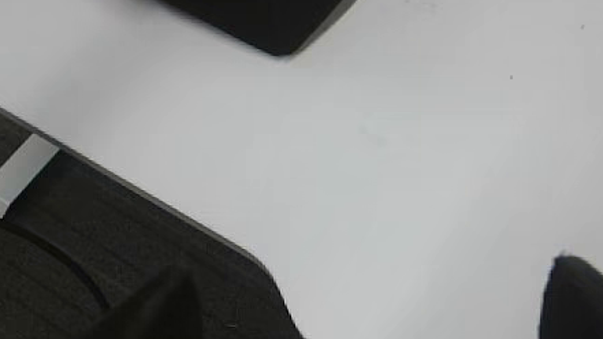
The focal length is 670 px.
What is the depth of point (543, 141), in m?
0.348
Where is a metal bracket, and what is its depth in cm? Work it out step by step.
Position in the image: (17, 175)
Opposite edges: (1, 164), (26, 186)
Apparent size = √((26 − 1)² + (186 − 164)²) = 33 px
Physical size ≈ 6.4 cm
Distance = focal length × physical size ÷ apparent size = 670 × 6.4 ÷ 33 = 129.9 cm
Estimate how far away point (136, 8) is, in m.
0.395
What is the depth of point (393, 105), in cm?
36.0
